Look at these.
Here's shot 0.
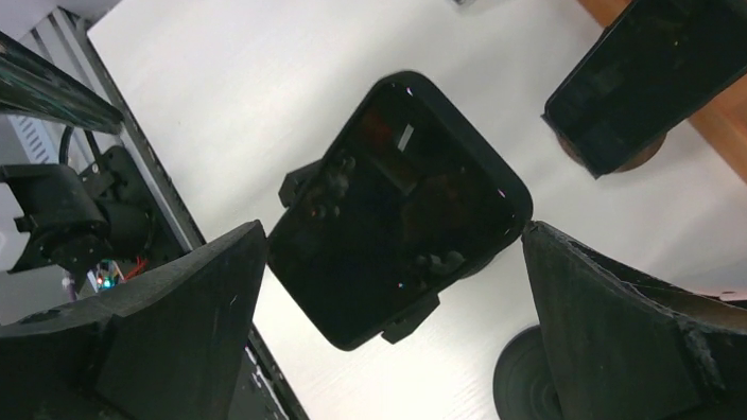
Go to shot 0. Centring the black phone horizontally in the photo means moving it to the left.
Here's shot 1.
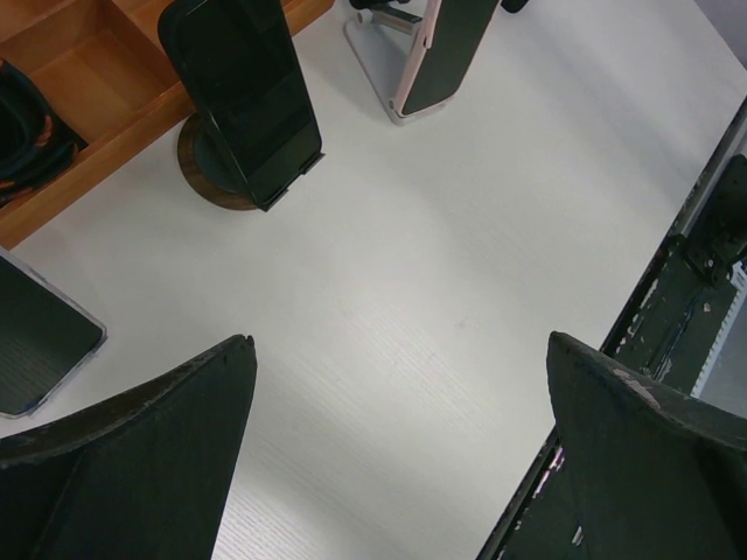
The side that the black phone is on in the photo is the left.
